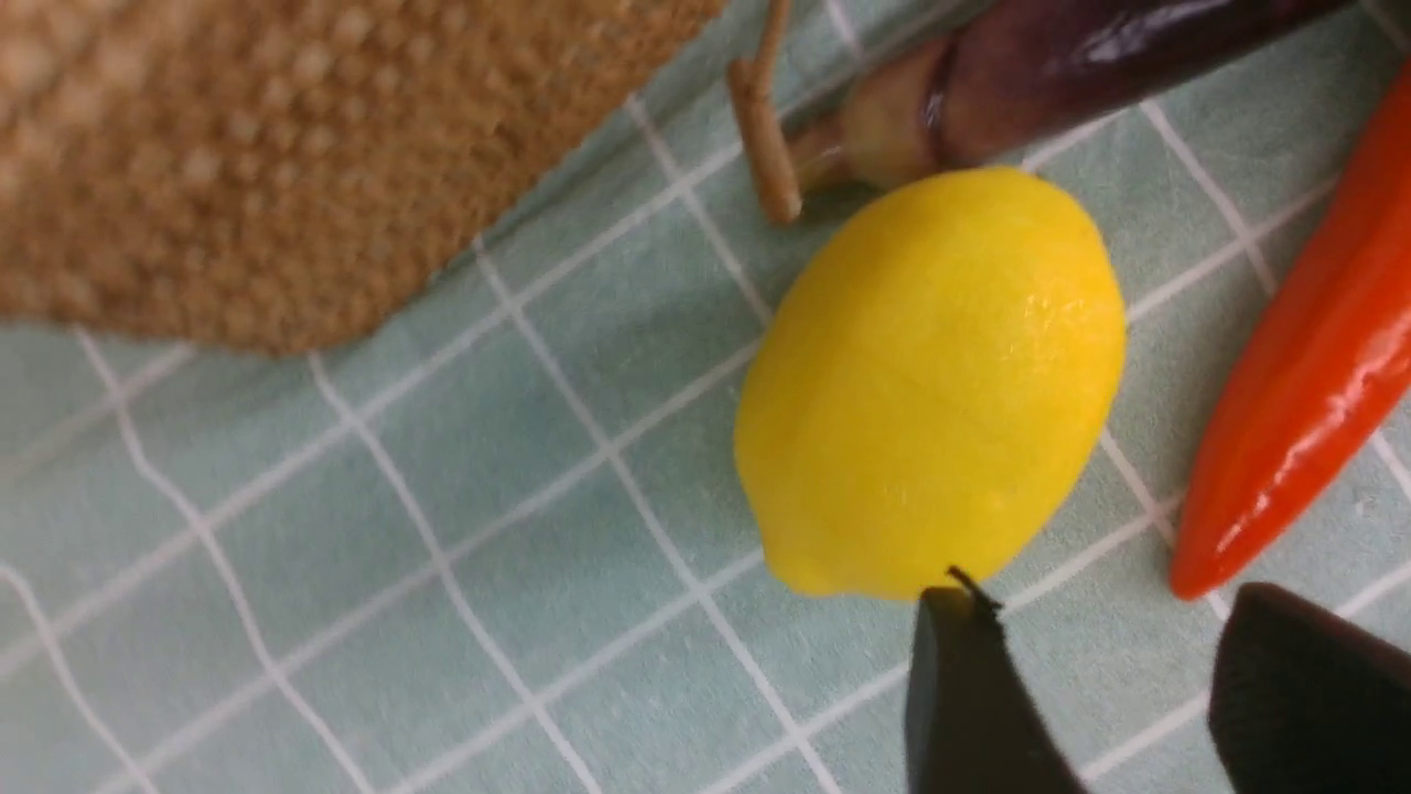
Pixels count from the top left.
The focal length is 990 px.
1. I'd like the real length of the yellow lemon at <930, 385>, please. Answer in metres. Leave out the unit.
0.083
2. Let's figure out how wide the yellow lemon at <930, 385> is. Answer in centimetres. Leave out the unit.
6.0
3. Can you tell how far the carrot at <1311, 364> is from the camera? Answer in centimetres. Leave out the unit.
19.6
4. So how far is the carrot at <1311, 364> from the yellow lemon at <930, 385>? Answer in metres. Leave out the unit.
0.089
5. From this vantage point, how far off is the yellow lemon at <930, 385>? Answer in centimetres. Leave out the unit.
16.1
